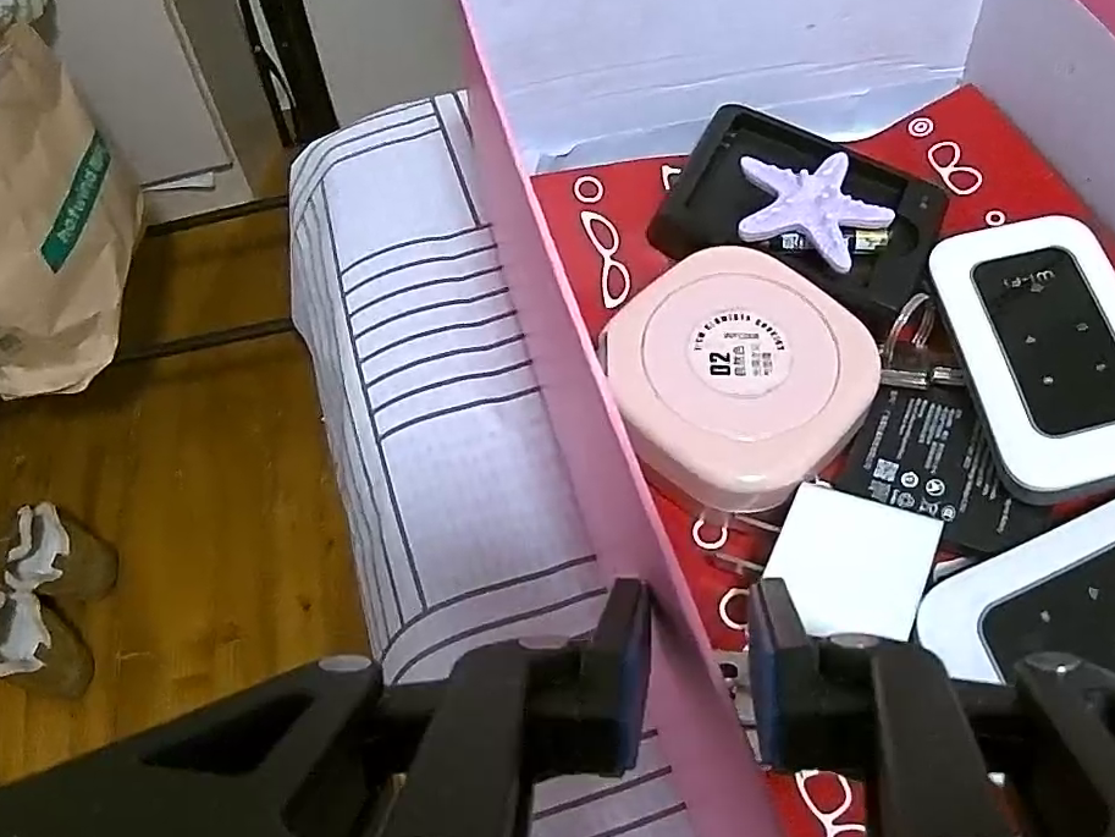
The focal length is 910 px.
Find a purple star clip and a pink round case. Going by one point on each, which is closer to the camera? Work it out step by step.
Purple star clip: at (811, 203), depth: about 28.9 cm
Pink round case: at (743, 379), depth: about 25.3 cm
Depths: 25.3 < 28.9
Closer: pink round case
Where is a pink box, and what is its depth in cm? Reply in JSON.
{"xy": [824, 15], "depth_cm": 30.5}
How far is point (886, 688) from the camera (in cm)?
8.9
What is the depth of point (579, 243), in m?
0.30
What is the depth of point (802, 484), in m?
0.24
